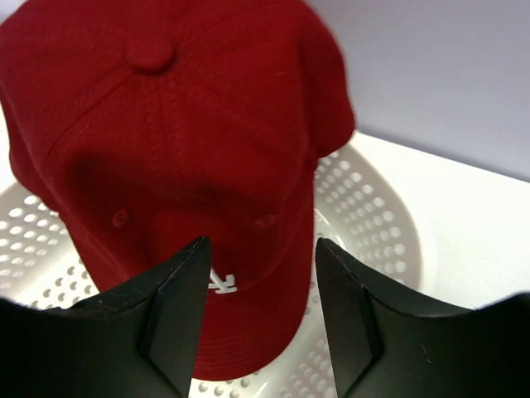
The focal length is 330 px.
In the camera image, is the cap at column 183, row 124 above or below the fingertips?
Above
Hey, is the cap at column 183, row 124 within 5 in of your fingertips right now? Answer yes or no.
Yes
